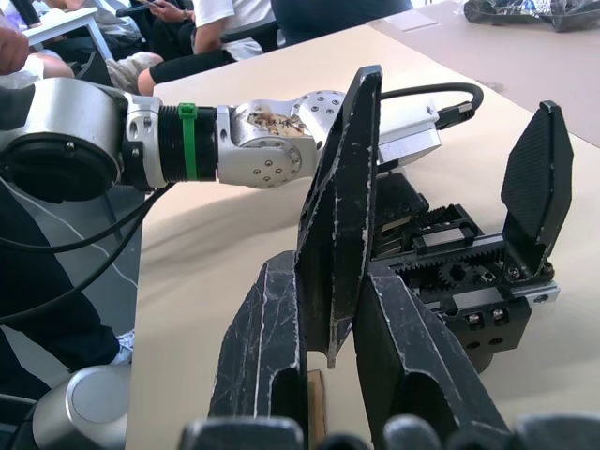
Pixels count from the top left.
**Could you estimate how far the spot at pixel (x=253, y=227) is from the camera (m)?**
0.315 m.

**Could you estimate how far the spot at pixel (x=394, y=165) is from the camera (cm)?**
About 19.1 cm from the camera.

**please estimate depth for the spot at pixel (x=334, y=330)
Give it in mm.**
88 mm.

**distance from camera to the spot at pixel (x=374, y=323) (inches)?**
It's roughly 2.8 in from the lens.

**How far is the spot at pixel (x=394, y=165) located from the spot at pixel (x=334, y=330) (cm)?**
Looks like 12.4 cm.

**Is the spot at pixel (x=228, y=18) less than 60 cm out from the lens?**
No

